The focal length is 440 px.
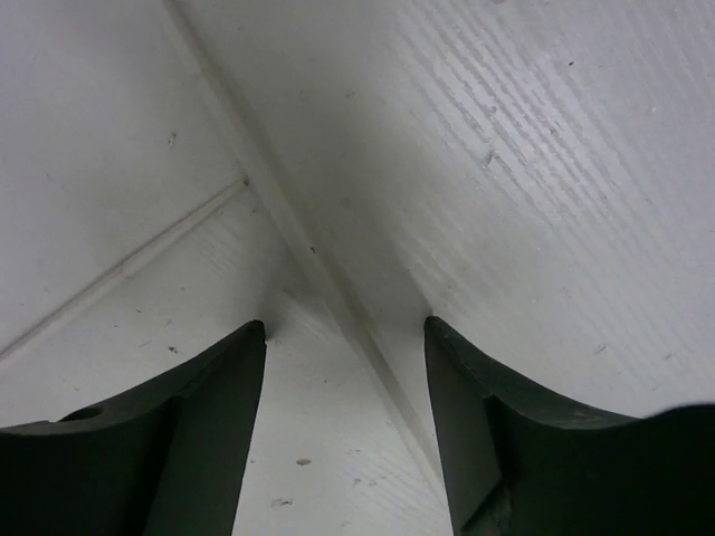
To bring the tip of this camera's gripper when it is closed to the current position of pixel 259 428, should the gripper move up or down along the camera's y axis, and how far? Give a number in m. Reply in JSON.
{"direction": "down", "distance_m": 0.042}

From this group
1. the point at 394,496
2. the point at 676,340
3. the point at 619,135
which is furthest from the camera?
the point at 394,496

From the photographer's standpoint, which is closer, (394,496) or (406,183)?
(406,183)

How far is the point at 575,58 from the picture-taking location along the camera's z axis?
113 millimetres

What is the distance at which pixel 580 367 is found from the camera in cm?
15.7

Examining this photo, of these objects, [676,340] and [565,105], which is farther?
[676,340]

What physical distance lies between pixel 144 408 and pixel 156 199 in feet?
0.246

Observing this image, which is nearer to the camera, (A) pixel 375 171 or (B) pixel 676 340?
(A) pixel 375 171

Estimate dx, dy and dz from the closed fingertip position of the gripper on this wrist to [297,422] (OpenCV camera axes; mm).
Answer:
(-19, 39, 20)

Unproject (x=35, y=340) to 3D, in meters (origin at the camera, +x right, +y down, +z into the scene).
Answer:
(-0.115, 0.024, 0.154)

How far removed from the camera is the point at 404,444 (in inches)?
6.85

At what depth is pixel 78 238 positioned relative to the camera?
0.449 ft

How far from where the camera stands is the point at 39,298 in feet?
0.481

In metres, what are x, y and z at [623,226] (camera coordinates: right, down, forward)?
(0.080, -0.014, 0.133)

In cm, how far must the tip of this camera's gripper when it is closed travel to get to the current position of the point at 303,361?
2.1

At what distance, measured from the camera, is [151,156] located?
0.126 meters

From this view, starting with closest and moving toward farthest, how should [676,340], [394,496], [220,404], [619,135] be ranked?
[220,404], [619,135], [676,340], [394,496]

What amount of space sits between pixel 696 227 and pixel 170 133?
0.158 m

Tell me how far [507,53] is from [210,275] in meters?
0.108

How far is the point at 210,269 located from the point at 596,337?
132mm

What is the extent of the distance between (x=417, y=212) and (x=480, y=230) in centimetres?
2.0

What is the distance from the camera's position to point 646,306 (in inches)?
5.73

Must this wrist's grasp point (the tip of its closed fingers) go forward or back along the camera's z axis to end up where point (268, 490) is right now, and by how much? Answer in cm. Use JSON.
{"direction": "forward", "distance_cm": 3.8}

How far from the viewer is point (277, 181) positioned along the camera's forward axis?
0.128 meters

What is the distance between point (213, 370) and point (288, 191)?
0.057m

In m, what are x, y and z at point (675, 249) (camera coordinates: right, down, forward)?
(0.099, -0.007, 0.137)

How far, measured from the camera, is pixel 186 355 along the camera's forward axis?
15.6cm
